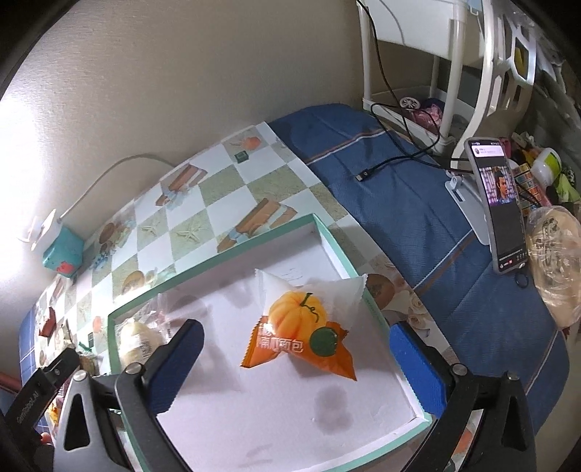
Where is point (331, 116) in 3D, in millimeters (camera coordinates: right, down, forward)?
(71, -266, 362)

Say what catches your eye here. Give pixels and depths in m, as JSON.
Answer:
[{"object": "orange-and-white wrapper", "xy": [301, 327], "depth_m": 0.148}]

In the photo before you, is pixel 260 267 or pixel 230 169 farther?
pixel 230 169

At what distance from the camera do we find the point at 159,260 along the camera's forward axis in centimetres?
26.3

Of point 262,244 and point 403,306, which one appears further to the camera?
point 262,244

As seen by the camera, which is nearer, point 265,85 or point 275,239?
point 275,239

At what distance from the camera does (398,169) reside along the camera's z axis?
0.28 m

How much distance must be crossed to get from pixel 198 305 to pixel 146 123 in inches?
12.39

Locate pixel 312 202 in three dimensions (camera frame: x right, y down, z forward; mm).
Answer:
(21, -65, 264)

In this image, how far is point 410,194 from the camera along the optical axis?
0.826ft

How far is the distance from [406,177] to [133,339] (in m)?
0.38

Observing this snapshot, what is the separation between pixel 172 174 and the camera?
333 millimetres

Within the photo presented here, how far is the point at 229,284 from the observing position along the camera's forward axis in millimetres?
229

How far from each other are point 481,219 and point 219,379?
1.173 ft

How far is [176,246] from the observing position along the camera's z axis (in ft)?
0.88

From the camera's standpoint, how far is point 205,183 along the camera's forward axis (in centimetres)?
31.5

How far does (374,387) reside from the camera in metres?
0.16

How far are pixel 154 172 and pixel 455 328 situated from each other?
0.51 m
